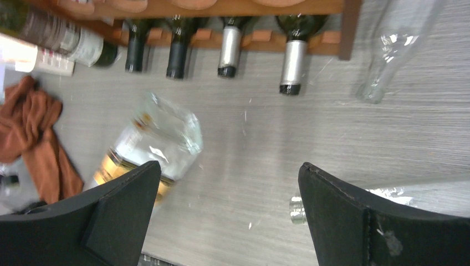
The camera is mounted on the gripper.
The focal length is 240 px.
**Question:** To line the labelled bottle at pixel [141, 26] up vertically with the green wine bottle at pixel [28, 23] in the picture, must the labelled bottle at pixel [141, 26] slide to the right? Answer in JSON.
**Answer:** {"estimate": "no"}

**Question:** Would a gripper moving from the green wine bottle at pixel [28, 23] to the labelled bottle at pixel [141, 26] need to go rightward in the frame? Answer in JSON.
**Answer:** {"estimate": "yes"}

